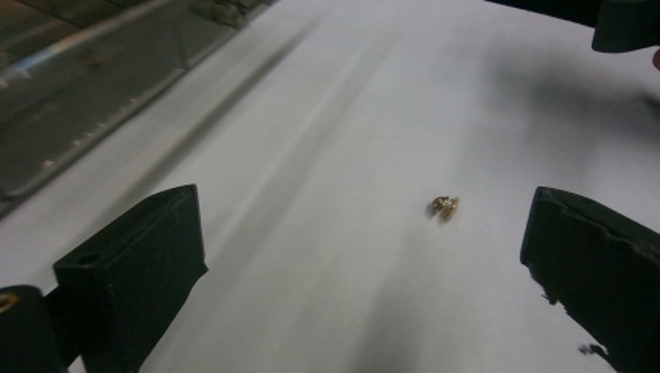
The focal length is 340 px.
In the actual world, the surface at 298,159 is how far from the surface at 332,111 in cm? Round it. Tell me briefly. Just about 5cm.
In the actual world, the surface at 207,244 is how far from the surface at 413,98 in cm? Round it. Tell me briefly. Just about 17cm.
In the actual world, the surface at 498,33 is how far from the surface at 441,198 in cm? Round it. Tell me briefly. Just about 21cm.
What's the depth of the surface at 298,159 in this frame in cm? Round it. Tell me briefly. Maybe 19cm.
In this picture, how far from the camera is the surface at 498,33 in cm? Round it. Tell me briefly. It's 30cm away.
